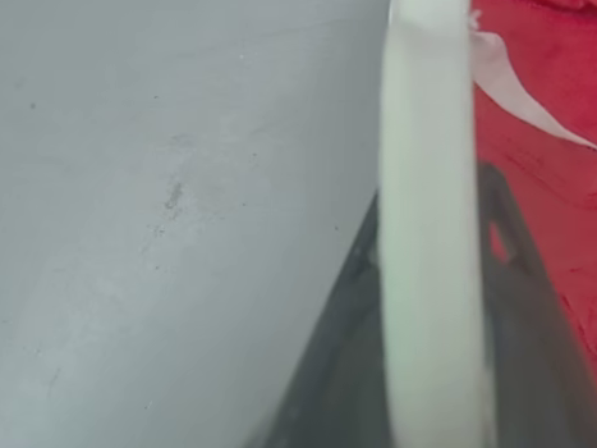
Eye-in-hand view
distance from camera to the spot at pixel (561,10)	173 mm.
viewer distance to the spot at pixel (503,5)	184 mm.
point-to-point distance the spot at pixel (546,62)–the spot at pixel (572,176)	36 mm.
